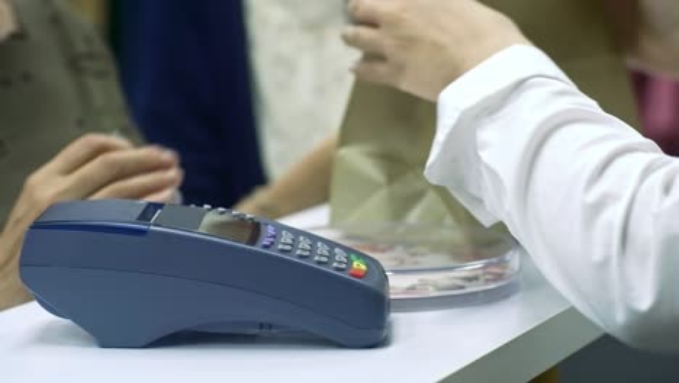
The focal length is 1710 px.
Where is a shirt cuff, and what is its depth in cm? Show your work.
Pixel: (470, 118)
Edges: (446, 186), (517, 45)
Size in pixels = √((517 - 446)² + (186 - 45)²) = 158 px
Actual size ≈ 8.9 cm
Depth = focal length · actual size / size in pixels = 1710 · 8.9 / 158 = 96.3 cm
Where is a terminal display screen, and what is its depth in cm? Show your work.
Pixel: (229, 228)
Edges: (200, 222), (258, 235)
Size in pixels = √((258 - 200)² + (235 - 222)²) = 59 px
Actual size ≈ 3.3 cm
Depth = focal length · actual size / size in pixels = 1710 · 3.3 / 59 = 95.6 cm
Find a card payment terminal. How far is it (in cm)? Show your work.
Pixel: (198, 273)
Edges: (23, 256), (386, 296)
Size in pixels = √((386 - 23)² + (296 - 256)²) = 365 px
Actual size ≈ 19.8 cm
Depth = focal length · actual size / size in pixels = 1710 · 19.8 / 365 = 92.8 cm
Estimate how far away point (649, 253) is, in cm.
86.1
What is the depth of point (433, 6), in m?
1.037
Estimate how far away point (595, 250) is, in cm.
87.5
